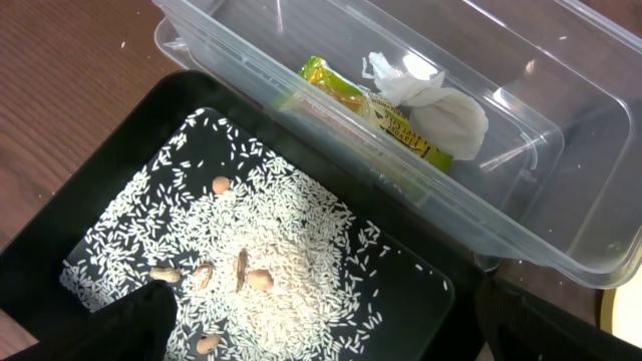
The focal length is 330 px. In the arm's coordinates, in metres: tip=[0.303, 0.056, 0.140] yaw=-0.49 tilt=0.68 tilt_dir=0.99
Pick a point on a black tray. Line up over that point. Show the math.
Black tray: pixel (36, 301)
Where the gripper would land: (306, 272)
Error right in the image ≈ -0.179 m
Error up in the image ≈ -0.019 m
Image right, in the arm's axes = (cos(yaw), sin(yaw)) = (cos(-0.49), sin(-0.49)) = (0.882, -0.471)
Image up, in the arm's axes = (-sin(yaw), cos(yaw)) = (0.471, 0.882)
Move = error right × image right + error up × image up = -0.179 × (0.882, -0.471) + (-0.019) × (0.471, 0.882) = (-0.167, 0.068) m
Target = tip + move = (0.303, 0.056) + (-0.167, 0.068) = (0.136, 0.124) m
Distance to move = √((-0.167)² + 0.068²) = 0.180 m
Lined up to begin with (within 0.02 m)? 0.180 ≥ 0.02, so no
